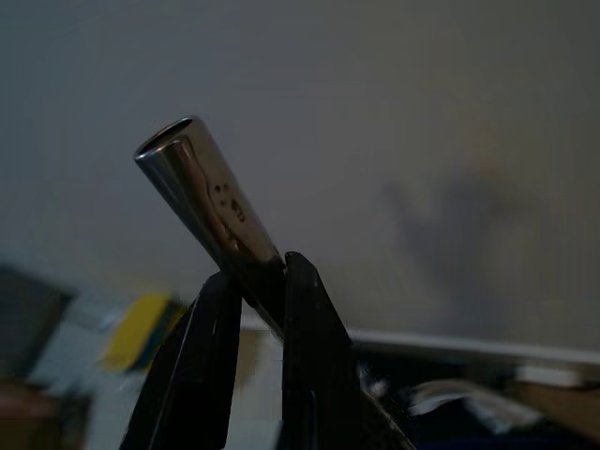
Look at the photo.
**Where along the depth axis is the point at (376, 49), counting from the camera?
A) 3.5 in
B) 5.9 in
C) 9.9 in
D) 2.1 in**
C

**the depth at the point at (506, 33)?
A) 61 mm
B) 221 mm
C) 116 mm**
B

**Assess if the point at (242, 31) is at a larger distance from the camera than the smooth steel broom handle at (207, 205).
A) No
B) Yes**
B

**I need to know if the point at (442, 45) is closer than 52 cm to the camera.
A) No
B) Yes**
B

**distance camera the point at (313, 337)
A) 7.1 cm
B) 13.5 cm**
A

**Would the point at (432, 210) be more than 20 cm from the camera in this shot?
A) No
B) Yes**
B

